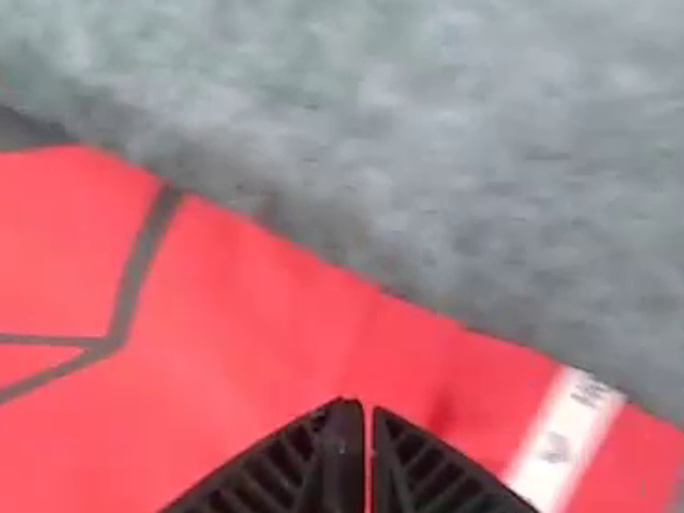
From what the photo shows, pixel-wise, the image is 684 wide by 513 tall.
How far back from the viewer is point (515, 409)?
154 mm

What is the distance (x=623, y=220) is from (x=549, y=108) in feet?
0.083

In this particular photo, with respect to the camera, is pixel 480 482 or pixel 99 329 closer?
pixel 480 482

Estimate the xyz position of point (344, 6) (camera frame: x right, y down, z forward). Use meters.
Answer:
(0.001, -0.044, 0.151)

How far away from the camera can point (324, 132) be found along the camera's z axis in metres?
0.154

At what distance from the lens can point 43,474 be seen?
0.156m

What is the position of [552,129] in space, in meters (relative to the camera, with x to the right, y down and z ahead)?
(0.039, -0.024, 0.153)

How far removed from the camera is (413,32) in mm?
151

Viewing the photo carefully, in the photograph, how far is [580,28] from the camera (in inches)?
5.93

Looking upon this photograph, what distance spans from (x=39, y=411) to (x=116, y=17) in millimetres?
71

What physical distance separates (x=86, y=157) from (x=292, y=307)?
44mm

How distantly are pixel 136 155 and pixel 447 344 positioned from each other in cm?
6.6

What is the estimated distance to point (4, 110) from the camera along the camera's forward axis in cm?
15.2

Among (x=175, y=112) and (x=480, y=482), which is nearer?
(x=480, y=482)

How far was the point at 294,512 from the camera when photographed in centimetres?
10.6

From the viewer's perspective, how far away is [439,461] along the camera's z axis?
11.7 centimetres

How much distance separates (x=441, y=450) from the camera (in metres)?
0.116

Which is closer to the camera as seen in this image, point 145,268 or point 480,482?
point 480,482

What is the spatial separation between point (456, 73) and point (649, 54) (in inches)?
1.41

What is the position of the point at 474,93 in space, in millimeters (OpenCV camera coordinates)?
(24, -30, 152)

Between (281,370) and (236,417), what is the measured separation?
0.47 inches
